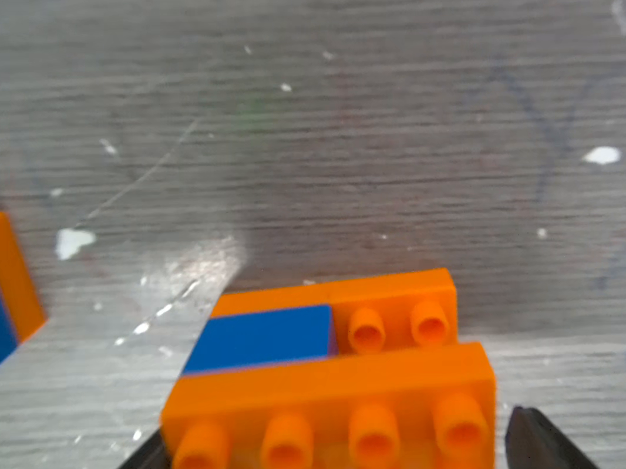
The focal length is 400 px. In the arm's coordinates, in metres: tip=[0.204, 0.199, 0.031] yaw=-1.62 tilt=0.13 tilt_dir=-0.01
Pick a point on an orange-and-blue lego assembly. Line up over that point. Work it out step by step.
Orange-and-blue lego assembly: pixel (360, 432)
Where the gripper would land: (373, 426)
Offset right in the image ≈ -0.002 m
Offset up in the image ≈ 0.020 m
Image right, in the arm's axes = (cos(yaw), sin(yaw)) = (cos(-1.62), sin(-1.62)) = (-0.049, -0.999)
Image up, in the arm's axes = (-sin(yaw), cos(yaw)) = (0.999, -0.049)
Move = offset right × image right + offset up × image up = -0.002 × (-0.049, -0.999) + 0.020 × (0.999, -0.049) = (0.020, 0.001) m
New position = tip + move = (0.204, 0.199) + (0.020, 0.001) = (0.224, 0.200) m
Distance to move = √(0.020² + 0.001²) = 0.02002 m
Lined up before the move (within 0.02 m)? 0.02002 ≥ 0.02, so no
